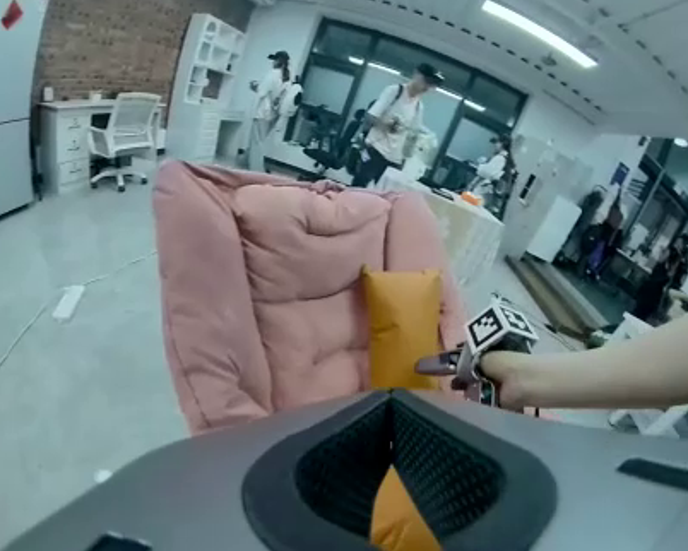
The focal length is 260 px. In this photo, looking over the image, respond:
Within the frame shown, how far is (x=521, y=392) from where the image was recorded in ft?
0.84

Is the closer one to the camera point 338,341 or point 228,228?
point 228,228

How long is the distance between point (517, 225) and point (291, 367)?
399.3 cm

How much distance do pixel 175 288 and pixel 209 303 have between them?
0.04 meters

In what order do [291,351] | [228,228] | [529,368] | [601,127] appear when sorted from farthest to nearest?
1. [601,127]
2. [291,351]
3. [228,228]
4. [529,368]

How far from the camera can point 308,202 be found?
471mm

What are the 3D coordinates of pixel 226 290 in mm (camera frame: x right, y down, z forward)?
(-158, 20, 341)

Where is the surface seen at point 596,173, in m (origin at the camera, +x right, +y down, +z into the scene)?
(4.035, -1.692, 2.813)

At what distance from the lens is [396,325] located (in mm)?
522

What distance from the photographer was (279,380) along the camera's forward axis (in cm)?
47.0

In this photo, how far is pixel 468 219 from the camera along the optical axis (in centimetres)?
133.2

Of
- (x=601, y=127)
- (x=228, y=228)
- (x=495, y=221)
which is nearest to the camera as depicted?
(x=228, y=228)

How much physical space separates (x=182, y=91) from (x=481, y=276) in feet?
12.34

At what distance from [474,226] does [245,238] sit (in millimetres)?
1308

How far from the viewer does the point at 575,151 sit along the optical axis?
2.81 m

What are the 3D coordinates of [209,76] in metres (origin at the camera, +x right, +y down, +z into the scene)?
(-1.871, -2.586, 2.779)

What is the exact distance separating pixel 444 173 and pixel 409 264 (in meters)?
3.69

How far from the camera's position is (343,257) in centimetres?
53.4

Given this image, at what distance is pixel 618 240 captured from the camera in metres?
2.82

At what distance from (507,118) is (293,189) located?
4323 millimetres

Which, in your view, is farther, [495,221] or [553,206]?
[553,206]

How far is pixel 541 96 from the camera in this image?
2644 mm
